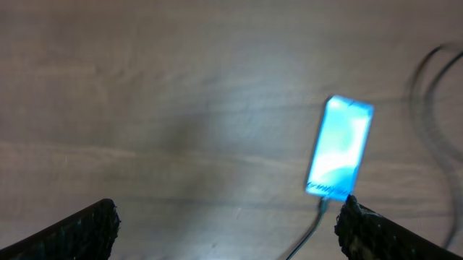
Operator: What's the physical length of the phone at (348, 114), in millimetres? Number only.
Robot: 163
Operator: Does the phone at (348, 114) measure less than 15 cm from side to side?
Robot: yes
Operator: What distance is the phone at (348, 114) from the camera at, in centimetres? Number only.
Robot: 37.4
